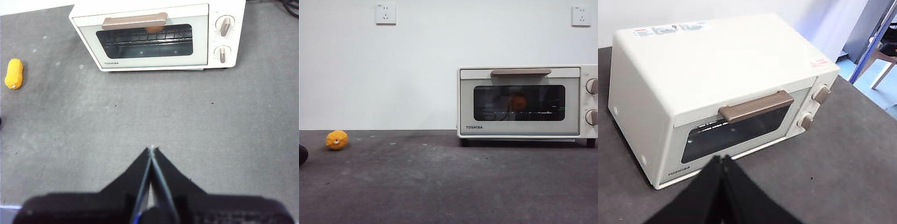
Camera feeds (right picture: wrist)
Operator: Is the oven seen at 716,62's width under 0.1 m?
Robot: no
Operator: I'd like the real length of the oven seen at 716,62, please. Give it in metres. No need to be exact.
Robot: 0.39 m
